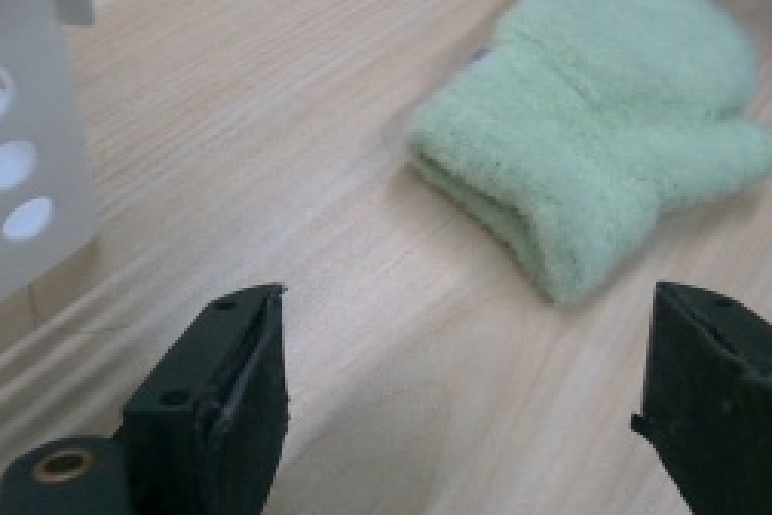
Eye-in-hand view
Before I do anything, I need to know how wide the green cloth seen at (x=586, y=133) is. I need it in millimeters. 65 millimeters.
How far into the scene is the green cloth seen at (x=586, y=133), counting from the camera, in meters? 0.157 meters.
